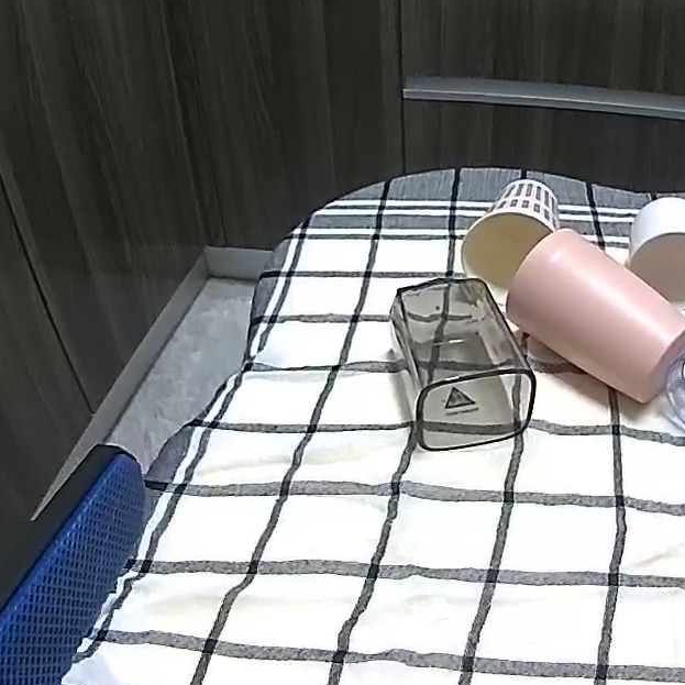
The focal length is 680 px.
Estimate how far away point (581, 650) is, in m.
0.270
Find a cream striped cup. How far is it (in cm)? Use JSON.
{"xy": [508, 233], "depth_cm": 46.3}
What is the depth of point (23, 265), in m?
0.724
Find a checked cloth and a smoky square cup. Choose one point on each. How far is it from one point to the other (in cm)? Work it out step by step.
Checked cloth: at (431, 612), depth ≈ 29.0 cm
Smoky square cup: at (457, 362), depth ≈ 36.3 cm
Difference across the image ≈ 11.3 cm
Depth difference = 36.3 - 29.0 = 7.3 cm
Total distance = √(difference across the image² + depth difference²) = √(11.3² + 7.3²) = 13.5 cm
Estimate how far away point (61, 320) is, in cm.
81.1
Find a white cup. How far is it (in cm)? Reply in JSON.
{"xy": [676, 249], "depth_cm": 45.0}
